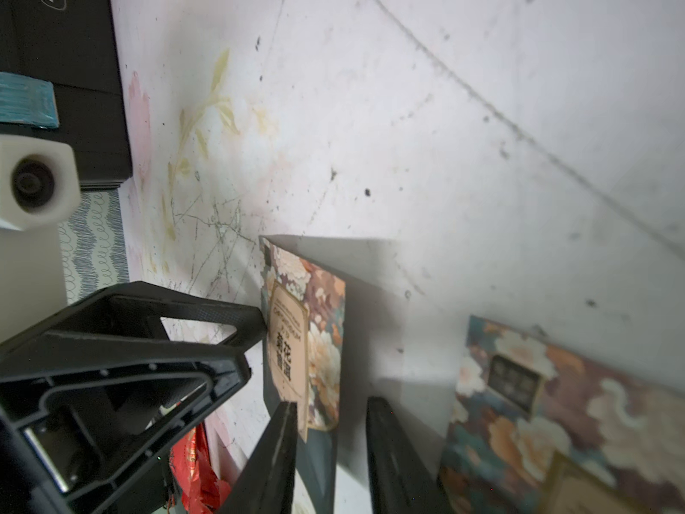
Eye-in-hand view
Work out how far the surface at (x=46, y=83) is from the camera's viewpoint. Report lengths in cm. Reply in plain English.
Relative to the camera, the surface at (x=46, y=83) sits at a depth of 29.1 cm.
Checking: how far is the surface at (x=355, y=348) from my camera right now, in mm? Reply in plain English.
From the viewpoint of this photo, the surface at (x=355, y=348) is 102 mm away.
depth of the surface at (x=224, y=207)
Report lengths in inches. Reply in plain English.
From the viewpoint of this photo, the surface at (x=224, y=207) is 6.7 in away.
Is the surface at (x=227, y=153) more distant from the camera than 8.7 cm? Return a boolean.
true
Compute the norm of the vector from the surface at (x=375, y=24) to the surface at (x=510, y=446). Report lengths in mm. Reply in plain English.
The straight-line distance between the surface at (x=375, y=24) and the surface at (x=510, y=446) is 106 mm.
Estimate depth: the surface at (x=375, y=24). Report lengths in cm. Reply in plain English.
The z-distance from the camera to the surface at (x=375, y=24) is 8.0 cm.
